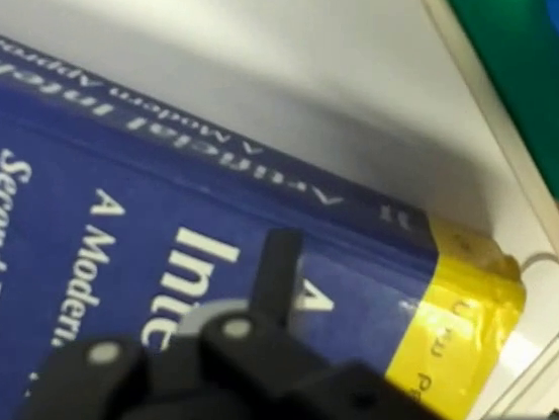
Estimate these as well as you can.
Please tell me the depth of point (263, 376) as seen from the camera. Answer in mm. 104 mm
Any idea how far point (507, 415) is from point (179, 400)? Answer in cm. 15.4 cm
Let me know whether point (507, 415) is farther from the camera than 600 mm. No
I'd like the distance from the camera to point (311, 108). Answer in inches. 8.2 in
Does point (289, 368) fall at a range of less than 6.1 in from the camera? Yes
